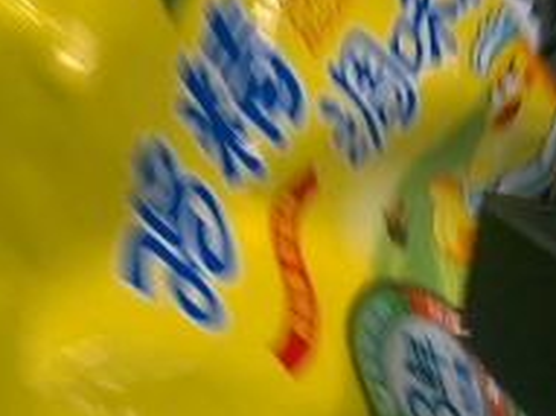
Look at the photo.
**What's the range from the camera to the spot at (496, 242)?**
It's roughly 10.0 centimetres from the lens.

**For this image, is the spot at (513, 309) less than 7.5 centimetres away from the camera?**
No.

**Estimate how far from the lens the spot at (510, 336) is.**
Depth: 9.6 centimetres.

**Compute the depth of the spot at (496, 298) in camera coordinates.**
The camera is 9.9 centimetres from the spot at (496, 298).

**need distance the spot at (513, 309) to the spot at (516, 289)**
Best guess: 0.3 centimetres.

**Tell me how far it is between the spot at (510, 336) and the spot at (496, 242).**
They're about 1.4 centimetres apart.

